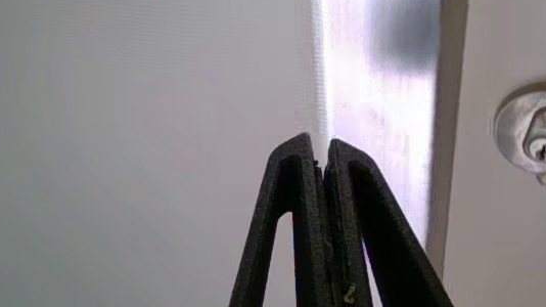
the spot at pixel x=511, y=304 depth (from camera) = 39 cm.
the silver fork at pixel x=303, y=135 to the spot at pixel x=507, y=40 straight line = Not found.
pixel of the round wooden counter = No round wooden counter visible.
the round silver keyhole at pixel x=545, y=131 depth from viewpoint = 32 cm.
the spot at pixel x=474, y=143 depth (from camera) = 34 cm.
